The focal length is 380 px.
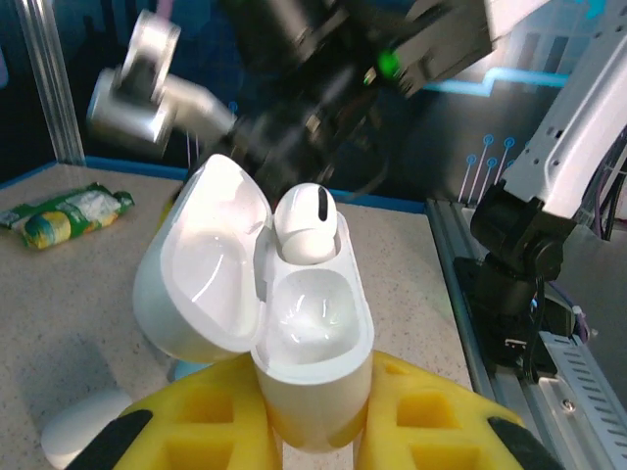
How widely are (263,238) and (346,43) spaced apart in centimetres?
20.9

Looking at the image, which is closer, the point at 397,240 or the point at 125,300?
the point at 125,300

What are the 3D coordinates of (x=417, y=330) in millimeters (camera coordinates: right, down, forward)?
(115, 106, 419)

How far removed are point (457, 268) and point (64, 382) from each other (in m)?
0.462

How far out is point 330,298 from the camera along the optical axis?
0.073 metres

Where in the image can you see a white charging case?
(312, 338)

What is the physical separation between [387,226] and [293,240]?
1.828 feet

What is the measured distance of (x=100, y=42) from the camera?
67.7 cm

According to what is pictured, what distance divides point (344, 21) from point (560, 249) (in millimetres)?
298

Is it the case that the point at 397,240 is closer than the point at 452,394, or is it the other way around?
the point at 452,394

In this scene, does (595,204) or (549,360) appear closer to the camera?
(549,360)

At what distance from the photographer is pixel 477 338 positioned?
41.3cm

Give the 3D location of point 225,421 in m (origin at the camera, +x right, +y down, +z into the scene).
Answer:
(-0.016, 0.034, 0.068)

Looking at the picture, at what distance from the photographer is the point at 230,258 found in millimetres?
70

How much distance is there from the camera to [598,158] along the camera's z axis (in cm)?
34.3

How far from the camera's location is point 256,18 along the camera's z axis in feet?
0.689

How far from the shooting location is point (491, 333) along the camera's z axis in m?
0.409

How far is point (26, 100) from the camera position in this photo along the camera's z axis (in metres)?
0.680
